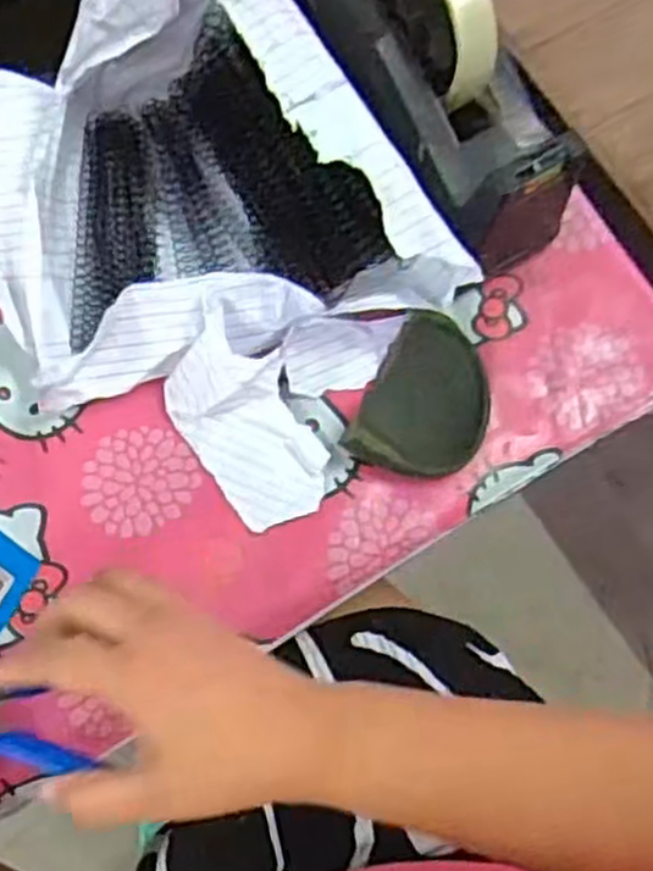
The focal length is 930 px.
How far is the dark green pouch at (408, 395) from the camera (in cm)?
52.6
